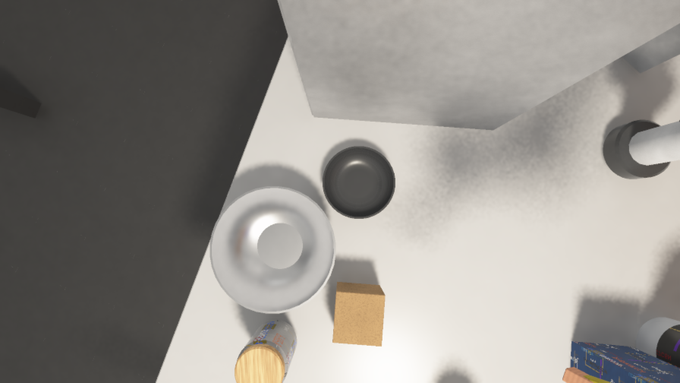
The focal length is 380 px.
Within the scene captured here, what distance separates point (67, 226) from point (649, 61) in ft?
5.37

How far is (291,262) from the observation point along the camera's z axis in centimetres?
61.7

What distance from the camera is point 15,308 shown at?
1.29 meters

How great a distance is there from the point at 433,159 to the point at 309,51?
1.065 feet

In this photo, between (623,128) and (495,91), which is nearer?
(495,91)

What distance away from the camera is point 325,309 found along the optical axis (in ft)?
2.02

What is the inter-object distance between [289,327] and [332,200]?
0.693ft

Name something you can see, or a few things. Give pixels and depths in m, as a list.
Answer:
- box (359, 314): 0.535 m
- jar (267, 354): 0.488 m
- bowl (272, 249): 0.619 m

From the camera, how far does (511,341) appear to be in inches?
24.03

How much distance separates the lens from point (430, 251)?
0.62m

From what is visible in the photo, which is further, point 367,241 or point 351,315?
point 367,241

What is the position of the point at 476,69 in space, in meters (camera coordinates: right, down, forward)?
(0.142, -0.127, 0.394)

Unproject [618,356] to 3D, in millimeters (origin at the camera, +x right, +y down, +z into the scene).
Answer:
(402, 239, 548)

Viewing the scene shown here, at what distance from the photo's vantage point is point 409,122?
2.052 feet

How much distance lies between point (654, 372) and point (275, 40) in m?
1.32

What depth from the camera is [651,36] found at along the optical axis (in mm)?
305

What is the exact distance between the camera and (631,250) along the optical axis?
61.9 cm

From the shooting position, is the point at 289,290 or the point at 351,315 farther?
the point at 289,290
